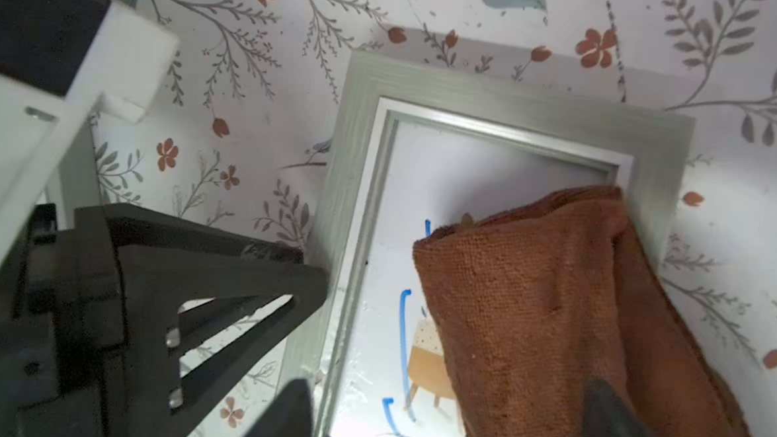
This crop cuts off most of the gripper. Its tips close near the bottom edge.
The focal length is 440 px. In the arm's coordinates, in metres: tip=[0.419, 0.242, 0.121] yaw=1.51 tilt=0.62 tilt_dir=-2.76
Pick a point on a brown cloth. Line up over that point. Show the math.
Brown cloth: pixel (551, 310)
Spot straight below the gripper: (506, 321)
Offset right in the image ≈ 0.016 m
Offset up in the image ≈ 0.005 m
Image right, in the arm's axes = (cos(yaw), sin(yaw)) = (cos(1.51), sin(1.51)) = (0.061, 0.998)
Image up, in the arm's axes = (-sin(yaw), cos(yaw)) = (-0.998, 0.061)
Move = offset right × image right + offset up × image up = 0.016 × (0.061, 0.998) + 0.005 × (-0.998, 0.061) = (-0.004, 0.016) m
Goal = tip + move = (0.419, 0.242) + (-0.004, 0.016) = (0.415, 0.258) m
Distance to move = √((-0.004)² + 0.016²) = 0.016 m
Already lined up (within 0.02 m)? 0.016 < 0.02, so yes
